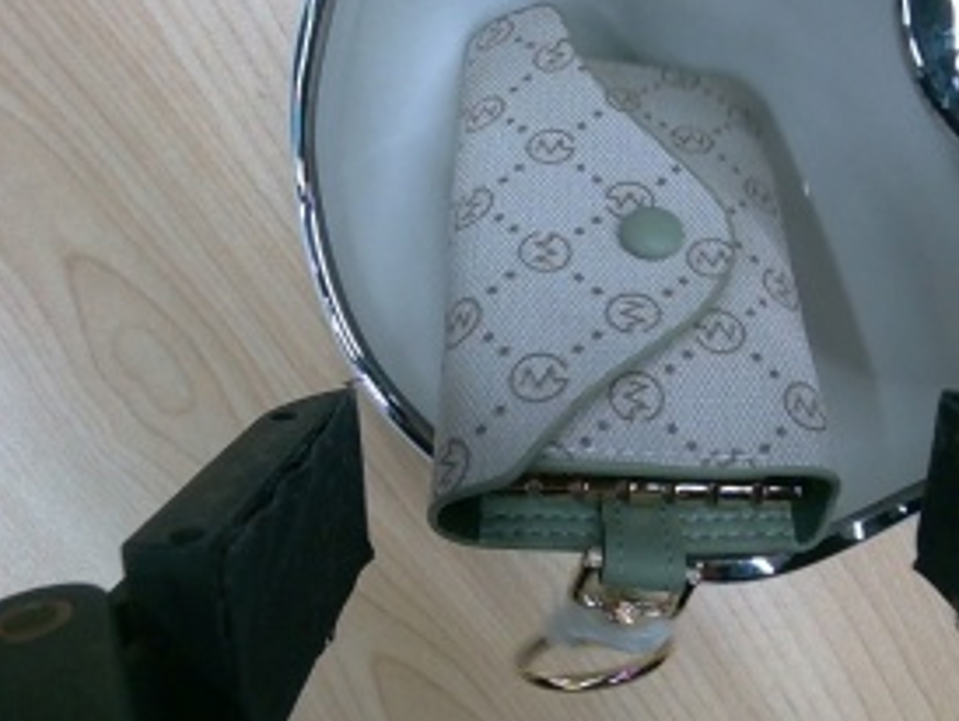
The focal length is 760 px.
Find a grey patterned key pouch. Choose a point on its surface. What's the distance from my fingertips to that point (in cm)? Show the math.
Where the fingertips would meet: at (639, 428), depth ≈ 11.2 cm
Grey patterned key pouch: at (635, 421), depth ≈ 11.3 cm
Ahead = object depth - fingertip depth = 11.3 - 11.2 = 0.1 cm
Right of the fingertips ≈ -0.1 cm
Down from the fingertips ≈ -0.1 cm
Distance = √(ahead² + right² + down²) = √(0.1² + (-0.1)² + (-0.1)²) = 0.2 cm
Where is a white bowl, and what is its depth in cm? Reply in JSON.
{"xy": [943, 78], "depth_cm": 9.2}
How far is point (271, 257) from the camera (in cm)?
18.8
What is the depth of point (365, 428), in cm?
19.7
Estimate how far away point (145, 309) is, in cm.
18.4
